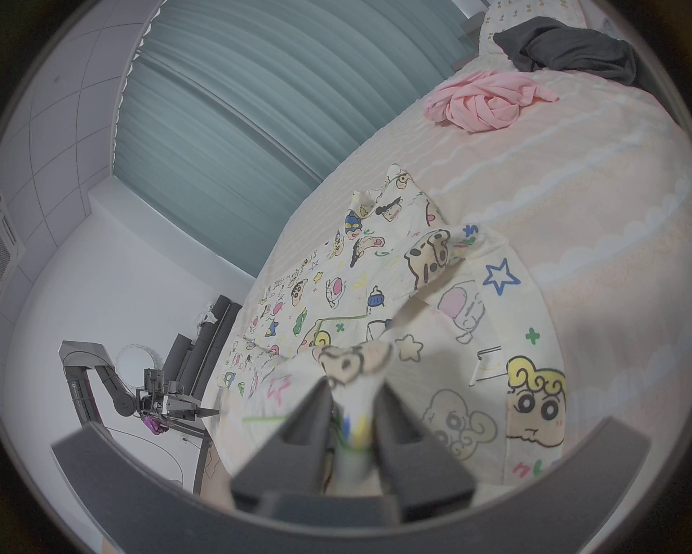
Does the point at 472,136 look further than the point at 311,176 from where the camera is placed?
No

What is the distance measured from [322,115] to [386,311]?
1.439 metres

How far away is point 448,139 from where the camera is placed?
25.2cm

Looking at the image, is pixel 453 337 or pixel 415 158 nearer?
pixel 453 337

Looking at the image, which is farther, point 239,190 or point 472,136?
point 239,190

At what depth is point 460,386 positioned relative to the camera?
0.088 m

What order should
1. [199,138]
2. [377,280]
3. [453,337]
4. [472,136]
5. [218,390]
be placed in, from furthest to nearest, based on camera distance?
[199,138]
[218,390]
[472,136]
[377,280]
[453,337]

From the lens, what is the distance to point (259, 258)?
2119 millimetres

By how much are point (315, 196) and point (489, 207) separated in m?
1.004

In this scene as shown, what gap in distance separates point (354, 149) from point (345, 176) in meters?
0.719

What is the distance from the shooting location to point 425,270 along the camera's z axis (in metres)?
0.117

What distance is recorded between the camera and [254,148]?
1.201 metres

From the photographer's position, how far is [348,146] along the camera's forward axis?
1.173 metres

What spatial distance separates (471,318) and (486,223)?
0.086m

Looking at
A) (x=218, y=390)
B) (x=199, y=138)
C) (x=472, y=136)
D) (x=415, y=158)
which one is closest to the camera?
(x=472, y=136)

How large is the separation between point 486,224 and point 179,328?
258.7 cm

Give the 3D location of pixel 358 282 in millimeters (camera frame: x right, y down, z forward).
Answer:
(14, 6, 201)

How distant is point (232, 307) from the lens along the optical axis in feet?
6.498

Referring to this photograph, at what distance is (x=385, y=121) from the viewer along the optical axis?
3.327 feet

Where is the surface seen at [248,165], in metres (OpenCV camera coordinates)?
(-0.814, -0.931, 1.304)

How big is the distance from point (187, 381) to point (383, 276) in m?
2.240

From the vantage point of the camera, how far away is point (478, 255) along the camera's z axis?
111 mm

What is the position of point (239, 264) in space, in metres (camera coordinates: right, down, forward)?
(-1.364, -0.163, 2.206)
